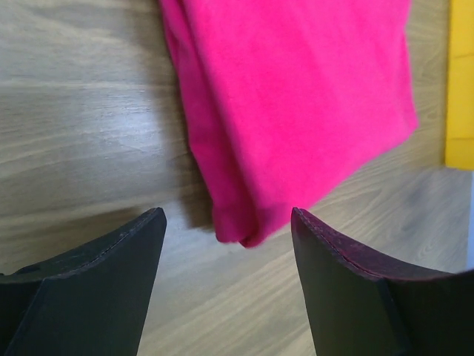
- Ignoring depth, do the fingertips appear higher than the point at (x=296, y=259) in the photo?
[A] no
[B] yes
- [B]
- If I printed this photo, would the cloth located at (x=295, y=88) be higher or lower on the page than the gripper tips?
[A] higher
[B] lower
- [A]
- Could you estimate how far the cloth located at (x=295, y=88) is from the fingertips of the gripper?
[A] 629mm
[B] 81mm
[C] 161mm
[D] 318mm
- [B]
